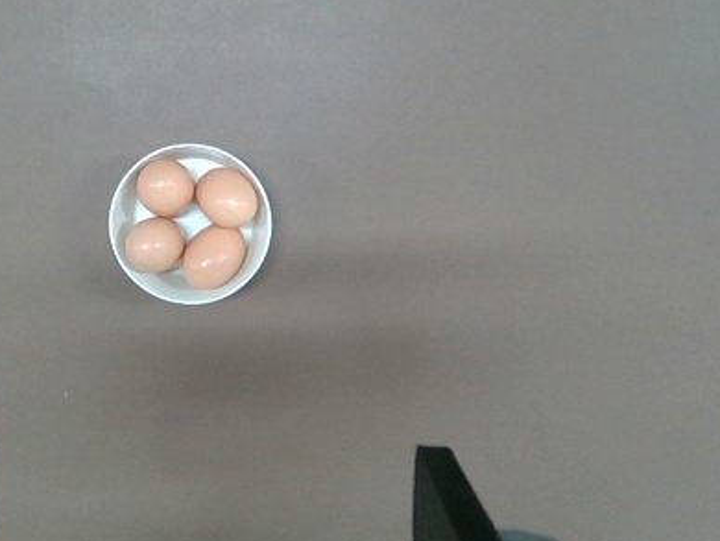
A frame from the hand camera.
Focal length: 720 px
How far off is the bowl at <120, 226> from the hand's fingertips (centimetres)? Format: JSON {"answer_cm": 38.3}
